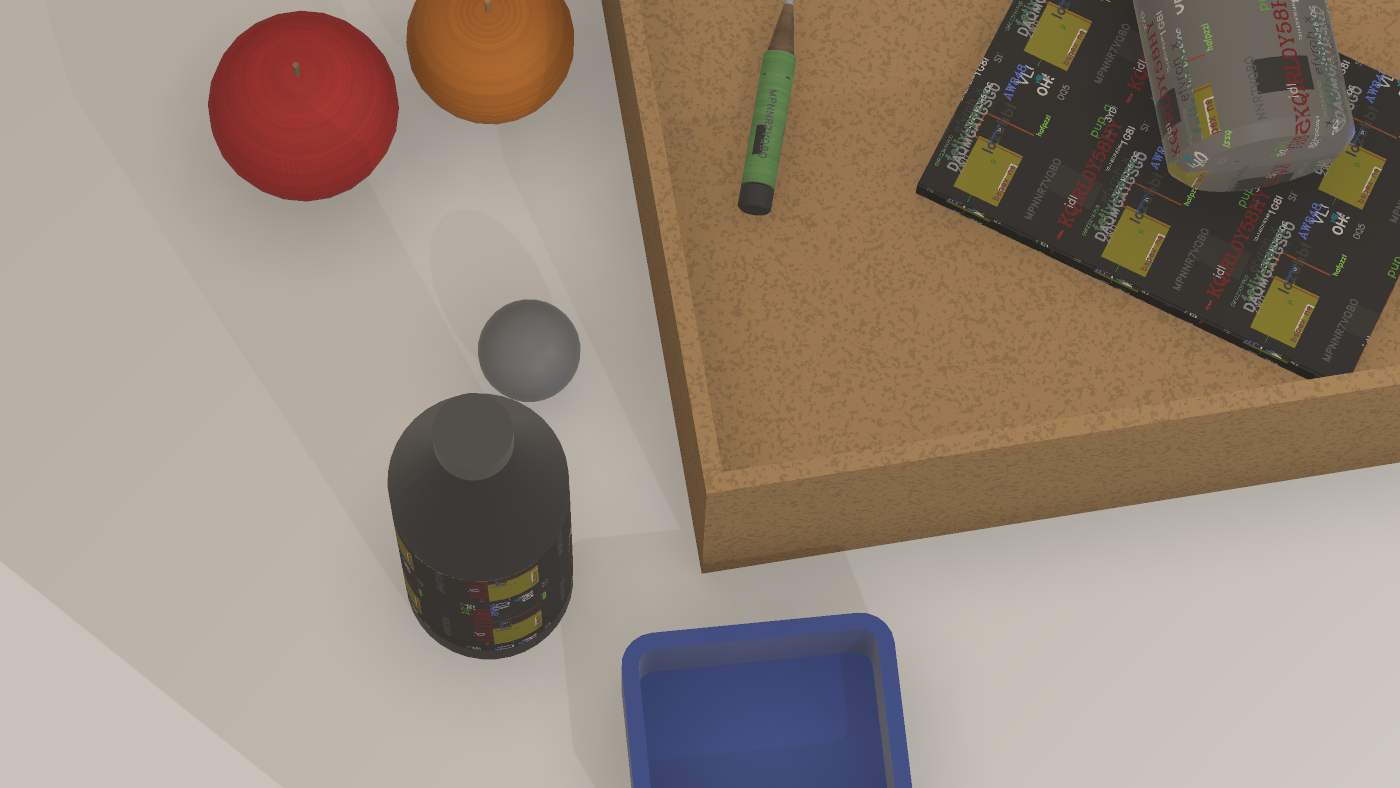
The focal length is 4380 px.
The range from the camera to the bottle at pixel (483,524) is 1.65 metres.
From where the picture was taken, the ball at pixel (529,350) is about 1.80 metres away.
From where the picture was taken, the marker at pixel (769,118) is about 1.86 metres away.
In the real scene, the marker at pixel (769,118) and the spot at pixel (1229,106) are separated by 0.20 metres, point to point.
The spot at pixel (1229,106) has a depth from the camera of 1.79 metres.
